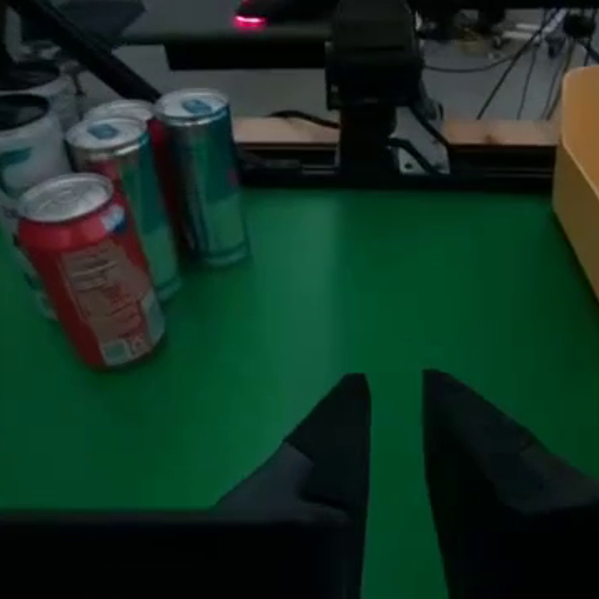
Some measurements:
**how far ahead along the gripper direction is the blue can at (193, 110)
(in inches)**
~12.3 inches

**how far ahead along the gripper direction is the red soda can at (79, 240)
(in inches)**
~8.1 inches

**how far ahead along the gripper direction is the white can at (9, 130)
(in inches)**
~9.3 inches

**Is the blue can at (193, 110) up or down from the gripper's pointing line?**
up

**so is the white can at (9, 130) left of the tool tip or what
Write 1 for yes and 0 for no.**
1

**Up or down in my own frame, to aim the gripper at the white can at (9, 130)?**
up

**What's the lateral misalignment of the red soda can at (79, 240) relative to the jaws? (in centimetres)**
15.6 centimetres to the left

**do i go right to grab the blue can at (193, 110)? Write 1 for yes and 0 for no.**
0

